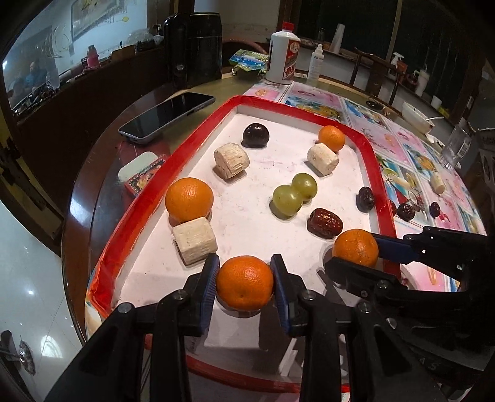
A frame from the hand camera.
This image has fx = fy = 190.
Question: If this photo were mirrored left to right, would the red date end up on the right half?
Answer: no

Question: If a printer prints this photo starting from its bottom edge, which of the phone or the red date gets printed first?
Answer: the red date

Question: To decrease the gap between the red date and the phone by moving only the red date, do I sweep it left or right in the image?
Answer: left

Question: From the camera's view, which way should the orange @ (244, 284) not be slid if it is meant to get closer to the phone sideways: left or right?
Answer: right

Question: Suppose a sound pulse were emitted from the camera. Which would it hit sooner, the red date or the orange @ (244, 284)?
Answer: the orange

Question: A horizontal line sweeps down the photo from the top edge. Which of the orange @ (244, 284) or the phone does it touch first?
Answer: the phone

